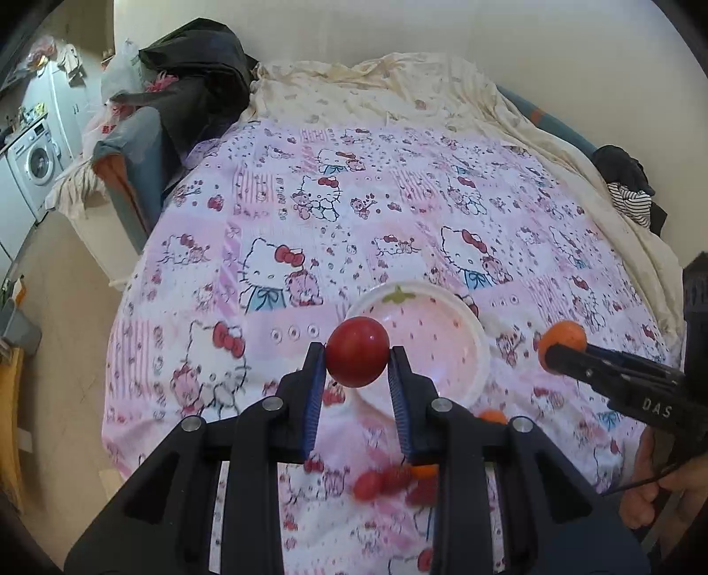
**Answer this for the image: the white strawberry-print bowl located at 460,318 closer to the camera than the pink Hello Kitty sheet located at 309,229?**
Yes.

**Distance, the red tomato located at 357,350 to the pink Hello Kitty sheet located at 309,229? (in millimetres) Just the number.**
351

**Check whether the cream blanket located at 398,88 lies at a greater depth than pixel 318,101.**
Yes.

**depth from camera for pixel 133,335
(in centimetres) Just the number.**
25.5

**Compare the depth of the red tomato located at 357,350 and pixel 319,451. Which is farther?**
pixel 319,451

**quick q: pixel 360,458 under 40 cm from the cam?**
Yes.

